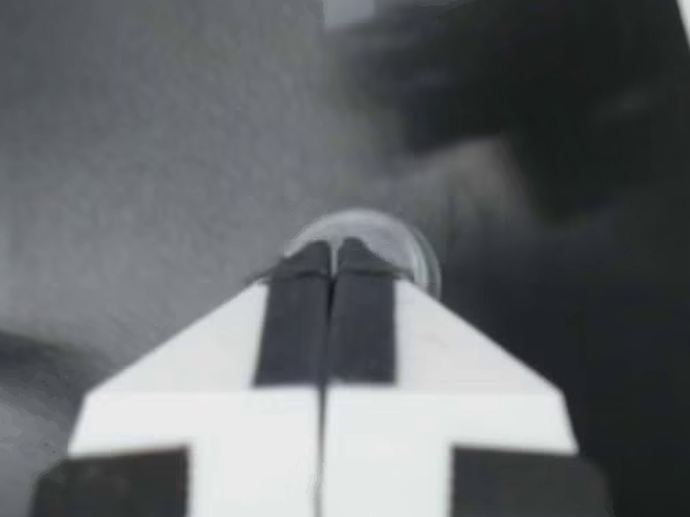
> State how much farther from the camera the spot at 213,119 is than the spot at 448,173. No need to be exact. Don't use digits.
thirty-nine millimetres
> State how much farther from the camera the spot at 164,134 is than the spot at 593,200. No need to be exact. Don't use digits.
sixty-four millimetres
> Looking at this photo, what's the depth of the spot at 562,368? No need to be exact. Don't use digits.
two hundred twenty-six millimetres
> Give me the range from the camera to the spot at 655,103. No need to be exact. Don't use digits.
two hundred forty-three millimetres
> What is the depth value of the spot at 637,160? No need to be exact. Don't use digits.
two hundred thirty-nine millimetres
